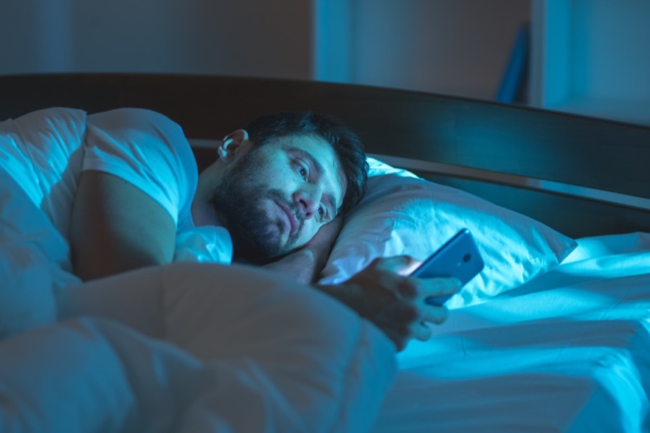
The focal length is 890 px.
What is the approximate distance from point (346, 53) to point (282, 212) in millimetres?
1239

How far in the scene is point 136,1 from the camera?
2758 mm

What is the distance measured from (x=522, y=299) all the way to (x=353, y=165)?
1.29ft

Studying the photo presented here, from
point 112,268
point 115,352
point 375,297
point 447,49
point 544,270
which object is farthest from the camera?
point 447,49

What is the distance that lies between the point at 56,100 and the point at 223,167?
0.56 m

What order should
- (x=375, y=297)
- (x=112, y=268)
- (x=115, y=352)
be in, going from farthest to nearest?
(x=112, y=268) → (x=375, y=297) → (x=115, y=352)

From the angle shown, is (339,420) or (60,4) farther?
(60,4)

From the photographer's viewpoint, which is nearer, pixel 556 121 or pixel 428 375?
pixel 428 375

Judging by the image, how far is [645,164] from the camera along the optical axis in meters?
1.54

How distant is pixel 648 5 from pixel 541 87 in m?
0.38

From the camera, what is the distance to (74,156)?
1.34 meters

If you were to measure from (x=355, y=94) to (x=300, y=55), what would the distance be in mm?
933

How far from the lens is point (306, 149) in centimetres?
153

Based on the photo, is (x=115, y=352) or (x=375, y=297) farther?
(x=375, y=297)

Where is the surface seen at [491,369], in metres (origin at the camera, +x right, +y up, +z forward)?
(0.20, -0.18, 1.07)

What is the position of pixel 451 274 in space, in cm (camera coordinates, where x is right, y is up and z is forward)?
(15, -7, 107)

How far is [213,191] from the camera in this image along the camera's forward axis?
157 centimetres

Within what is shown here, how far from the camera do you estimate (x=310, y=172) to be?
151 cm

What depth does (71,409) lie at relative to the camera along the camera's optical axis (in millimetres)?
629

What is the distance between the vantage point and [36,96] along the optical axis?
76.2 inches

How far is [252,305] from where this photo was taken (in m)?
0.81

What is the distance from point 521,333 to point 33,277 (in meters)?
0.66

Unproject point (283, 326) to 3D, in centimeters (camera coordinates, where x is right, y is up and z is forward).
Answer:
(-4, -10, 78)
